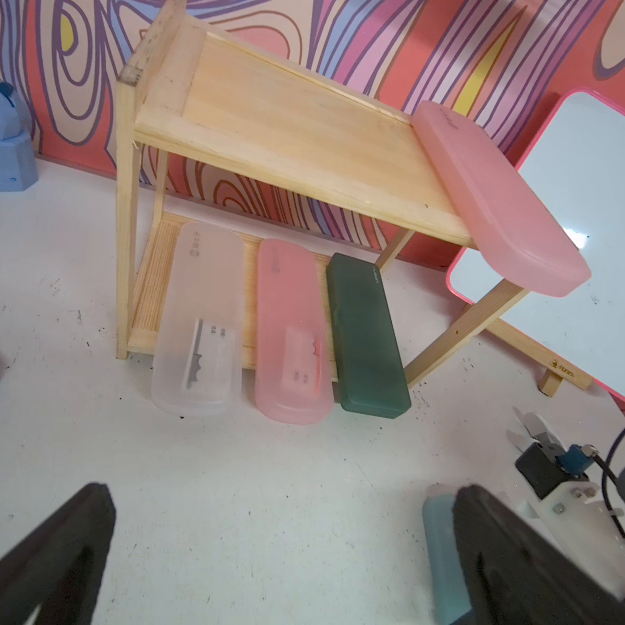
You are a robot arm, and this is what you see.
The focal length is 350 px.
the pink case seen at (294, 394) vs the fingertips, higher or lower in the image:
higher
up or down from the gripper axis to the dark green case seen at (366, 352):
down
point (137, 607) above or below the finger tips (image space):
below
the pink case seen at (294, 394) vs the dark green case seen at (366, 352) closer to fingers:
pink case
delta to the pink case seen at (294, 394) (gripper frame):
right: 0.6 cm / down: 12.4 cm / forward: 19.2 cm
